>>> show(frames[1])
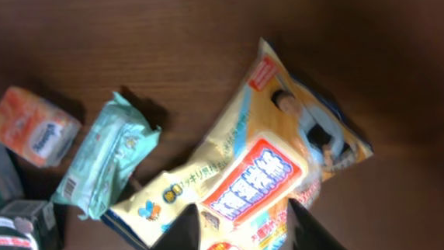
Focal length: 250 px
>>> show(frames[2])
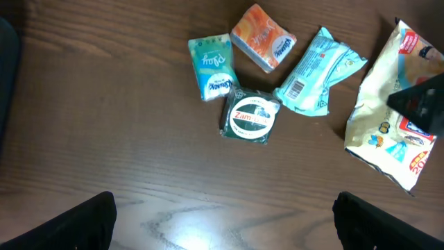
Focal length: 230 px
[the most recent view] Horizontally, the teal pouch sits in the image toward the right.
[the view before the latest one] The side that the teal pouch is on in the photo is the left.
